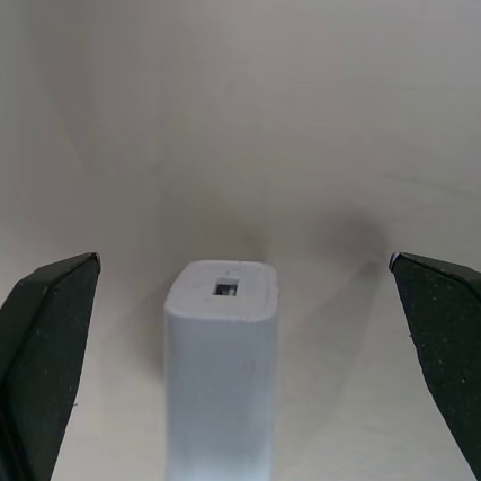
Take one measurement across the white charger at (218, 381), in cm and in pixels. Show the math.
Actual size ≈ 2.3 cm
Opposite edges: (166, 381), (273, 381)
Size in pixels = 273 − 166 = 107 px
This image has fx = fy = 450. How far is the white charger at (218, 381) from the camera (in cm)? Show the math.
Depth = focal length × actual size / size in pixels = 450 × 2.3 / 107 = 9.7 cm
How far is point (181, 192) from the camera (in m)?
0.115
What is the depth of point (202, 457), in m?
0.096
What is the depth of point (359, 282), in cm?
11.4
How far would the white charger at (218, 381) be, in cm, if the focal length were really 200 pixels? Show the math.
Depth = focal length × actual size / size in pixels = 200 × 2.3 / 107 = 4.3 cm
